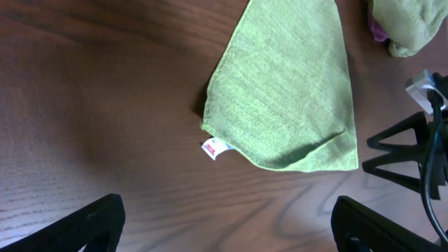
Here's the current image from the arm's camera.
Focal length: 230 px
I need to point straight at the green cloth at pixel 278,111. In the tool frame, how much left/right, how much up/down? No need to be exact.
right: 7 centimetres and down: 5 centimetres

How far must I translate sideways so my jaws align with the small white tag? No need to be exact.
left: 1 centimetre

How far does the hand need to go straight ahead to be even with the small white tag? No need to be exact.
15 centimetres

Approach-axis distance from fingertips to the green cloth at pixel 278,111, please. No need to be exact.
22 centimetres

